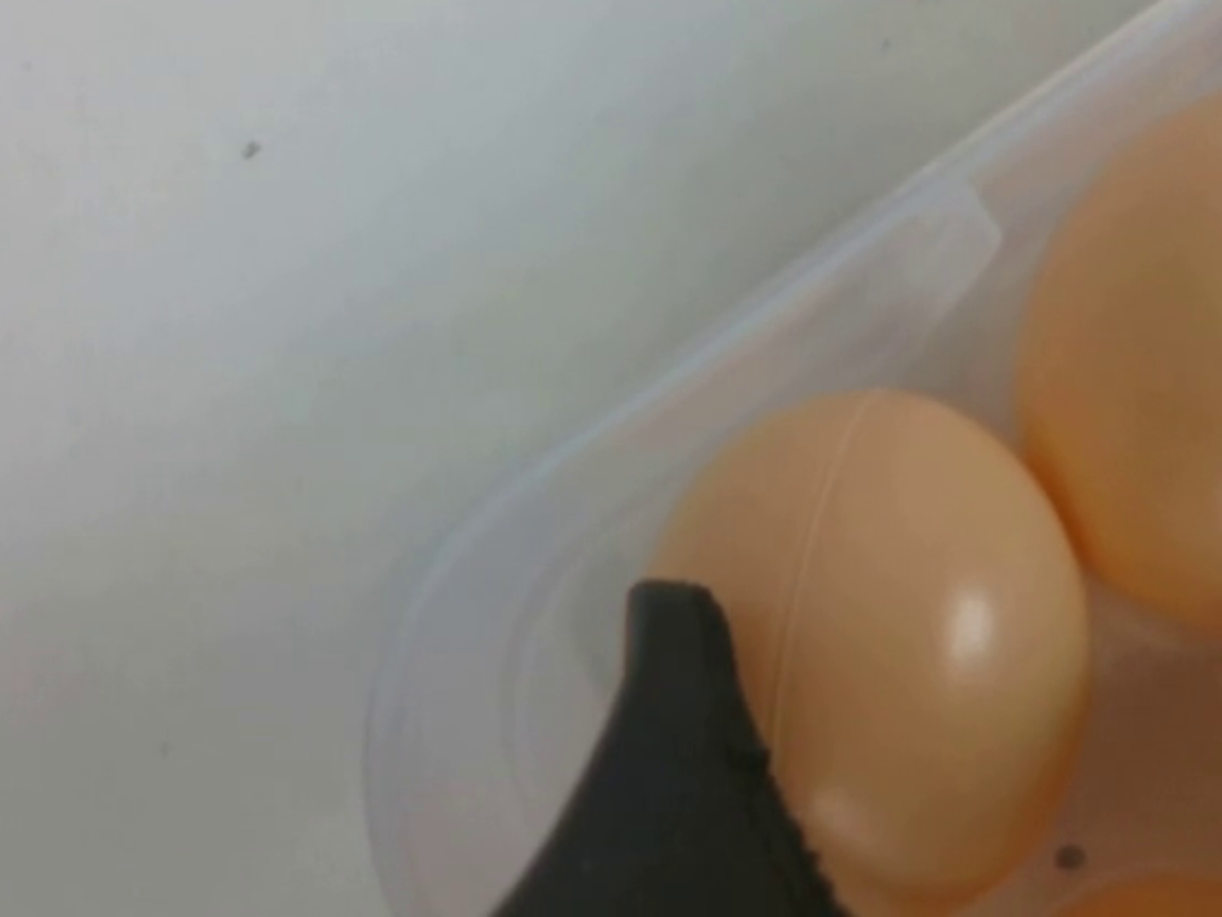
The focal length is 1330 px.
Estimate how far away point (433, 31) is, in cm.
19.5
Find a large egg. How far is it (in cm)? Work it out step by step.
Location: (883, 556)
Edge pixels: (778, 415), (1030, 842)
Size in pixels = √((1030 - 778)² + (842 - 415)²) = 496 px
True size ≈ 4.7 cm
Depth = focal length · true size / size in pixels = 1330 · 4.7 / 496 = 12.6 cm
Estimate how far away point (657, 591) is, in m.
0.112
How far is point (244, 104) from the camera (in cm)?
19.9
